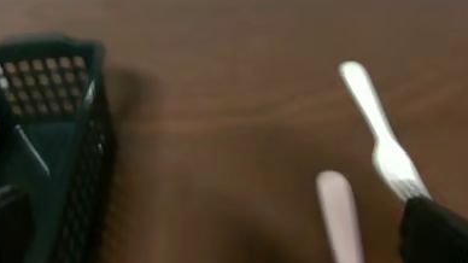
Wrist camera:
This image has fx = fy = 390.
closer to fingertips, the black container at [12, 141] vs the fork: The fork.
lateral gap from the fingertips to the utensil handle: 3.5 inches to the right.
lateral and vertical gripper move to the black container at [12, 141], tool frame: 7.4 inches to the left and 5.1 inches down.
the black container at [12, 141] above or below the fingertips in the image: Above.
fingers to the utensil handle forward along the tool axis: 5.0 inches.
